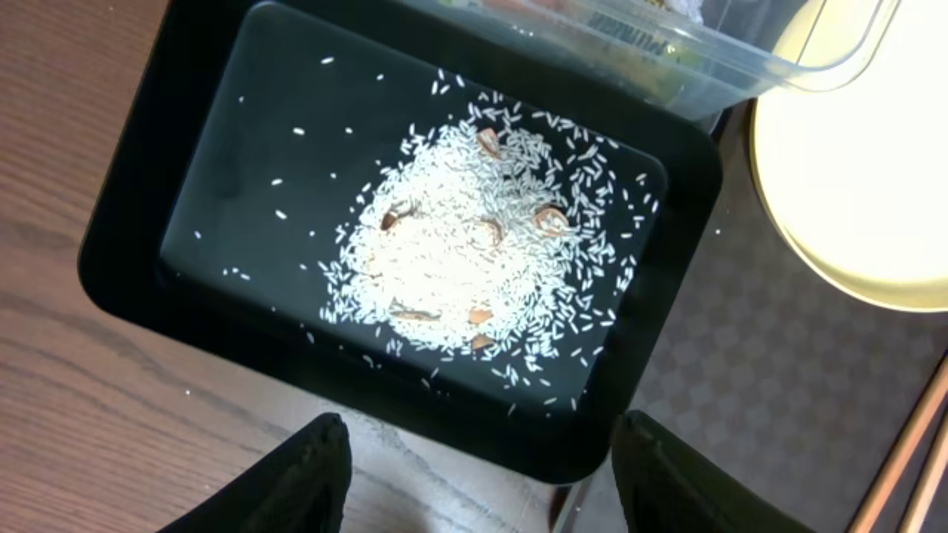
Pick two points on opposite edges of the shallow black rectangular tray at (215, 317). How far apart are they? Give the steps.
Real size ≈ 27.6 cm
Edge pixels: (131, 111), (664, 318)
Apparent size = √((664 − 131)² + (318 − 111)²) = 572 px
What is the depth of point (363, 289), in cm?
26.3
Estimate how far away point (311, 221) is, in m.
0.262
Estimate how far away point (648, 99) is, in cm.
23.3
